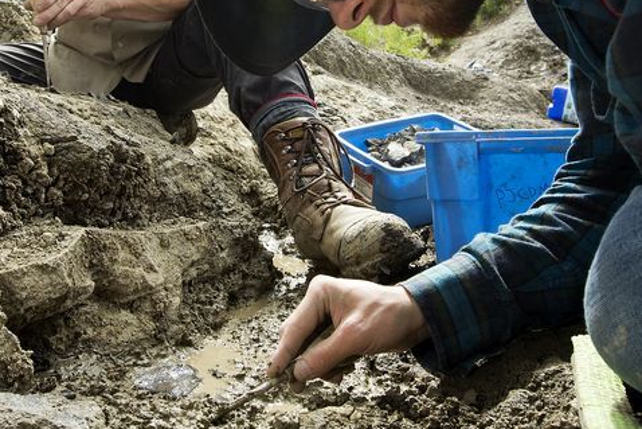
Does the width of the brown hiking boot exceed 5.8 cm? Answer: Yes
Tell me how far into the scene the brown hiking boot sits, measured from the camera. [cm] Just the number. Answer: 114.2
